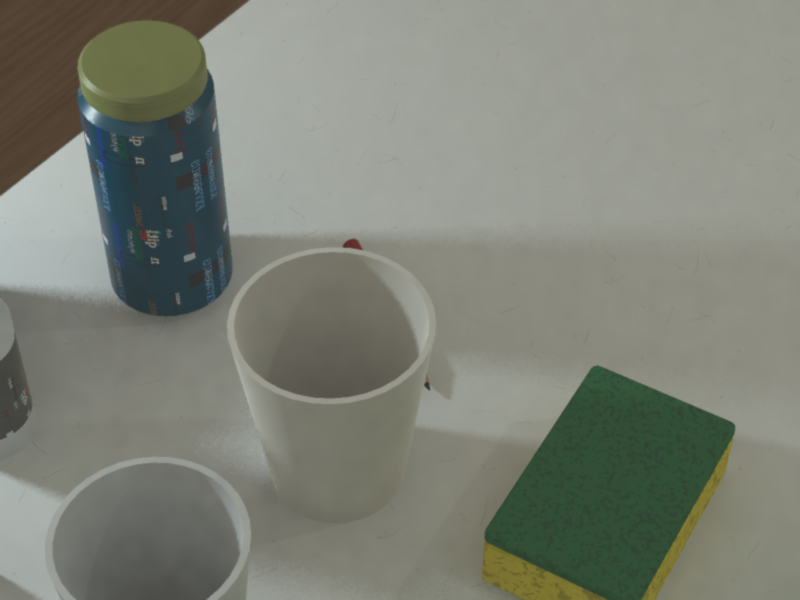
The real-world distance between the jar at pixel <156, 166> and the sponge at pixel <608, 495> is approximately 0.259m.
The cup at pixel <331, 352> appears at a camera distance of 0.816m.
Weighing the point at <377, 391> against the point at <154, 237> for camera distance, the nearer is the point at <377, 391>.
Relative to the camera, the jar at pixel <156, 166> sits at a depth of 0.807m.
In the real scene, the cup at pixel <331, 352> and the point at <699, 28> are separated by 0.372m, point to point.
